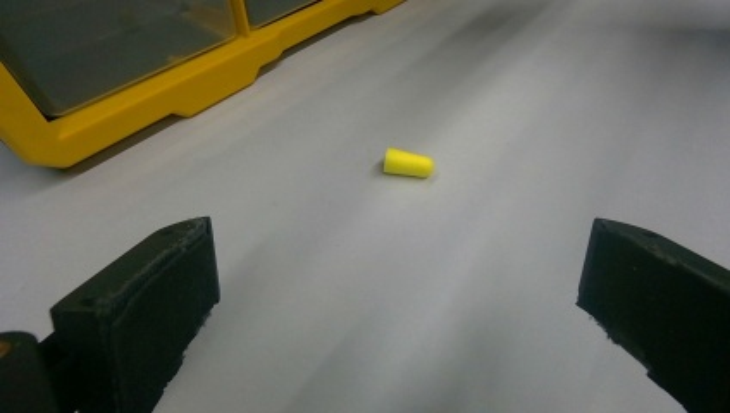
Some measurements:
Question: If I drew a straight line from the spot at column 546, row 295 to the spot at column 269, row 186, how long would it be (mm)? Answer in JSON.
Answer: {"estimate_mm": 137}

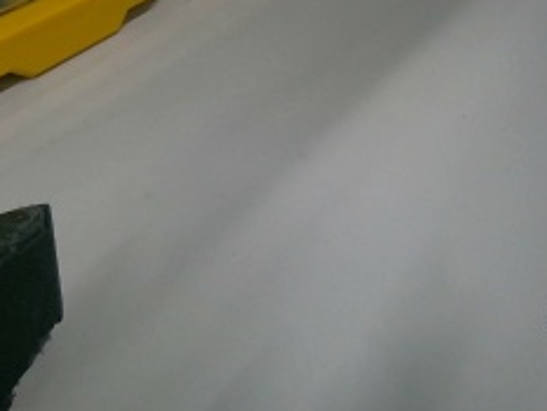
Question: If I drew a straight line from the spot at column 80, row 353 to the spot at column 397, row 299, how long would it be (mm)? Answer in JSON.
Answer: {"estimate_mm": 96}

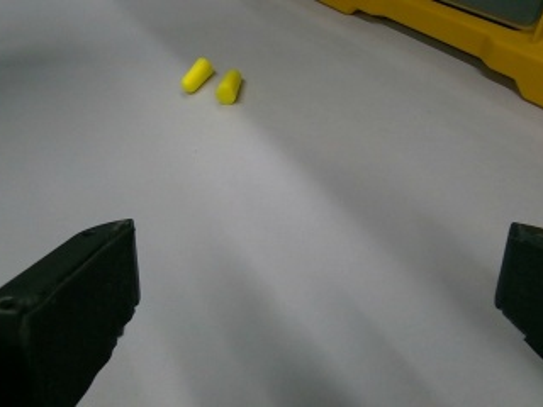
Question: If I drew a straight line from the spot at column 229, row 331 to the spot at column 229, row 292, how long would it be (mm)? Answer in JSON.
Answer: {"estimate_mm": 16}

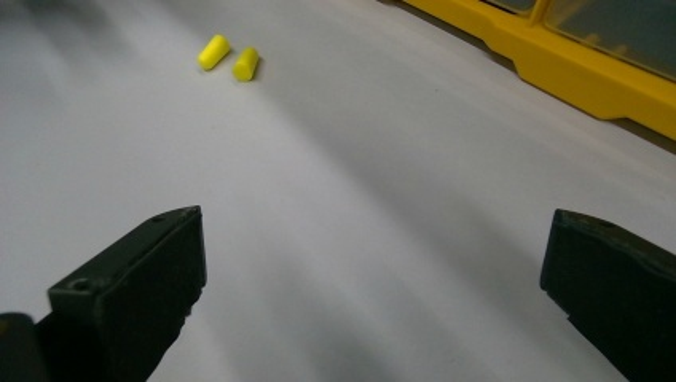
Question: If I drew a straight line from the spot at column 259, row 86 to the spot at column 396, row 277, how long would it be (mm)? Answer in JSON.
Answer: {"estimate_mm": 146}

